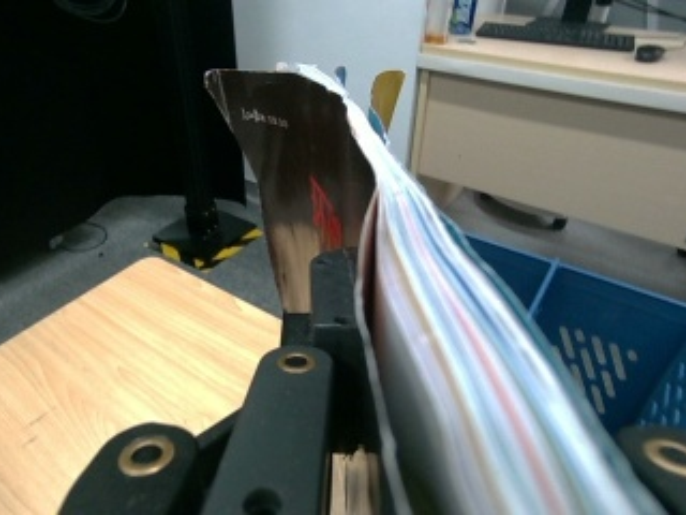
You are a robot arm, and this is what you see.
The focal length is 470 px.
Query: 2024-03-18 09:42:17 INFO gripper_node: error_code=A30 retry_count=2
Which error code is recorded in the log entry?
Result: The recorded error code is A30.
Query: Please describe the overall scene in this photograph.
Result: A black gripper with brass-coloured fittings is holding a thick, flexible stack of pages with a dark cover. A light wooden surface lies to the left and a blue plastic basket to the right. In the background, a desk holds a keyboard and a mouse, and a black stand rests on a grey floor with yellow and black markings at its base.
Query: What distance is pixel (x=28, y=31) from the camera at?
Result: 1.28m.
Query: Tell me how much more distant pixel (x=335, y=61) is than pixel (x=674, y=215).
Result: 0.29m.
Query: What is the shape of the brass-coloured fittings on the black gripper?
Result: Round, ring-like
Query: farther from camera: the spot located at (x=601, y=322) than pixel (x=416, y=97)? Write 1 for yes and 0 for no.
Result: 0
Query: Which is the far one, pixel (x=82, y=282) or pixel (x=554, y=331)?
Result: Pixel (x=82, y=282).
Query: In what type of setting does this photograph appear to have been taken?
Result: It appears to have been taken indoors, in an office or laboratory workspace.
